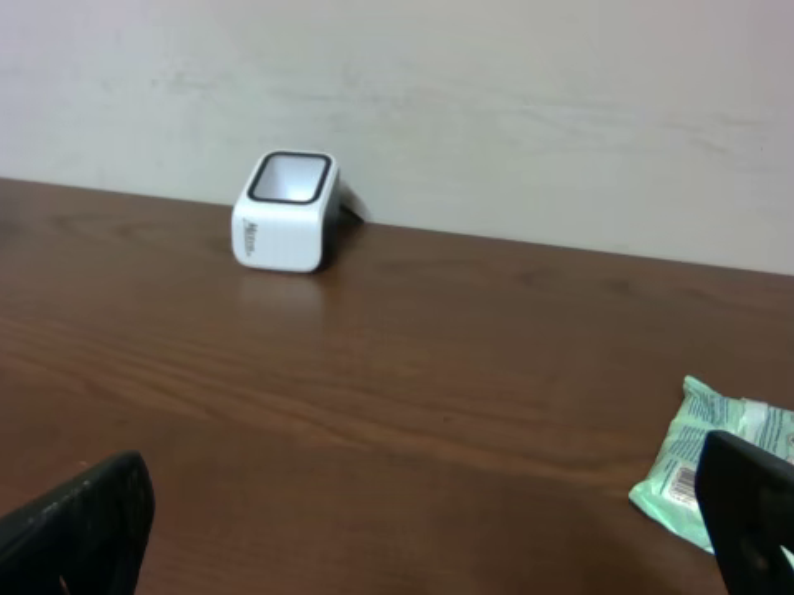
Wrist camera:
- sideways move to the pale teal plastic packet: 20.0 centimetres right
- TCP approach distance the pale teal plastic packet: 16.7 centimetres
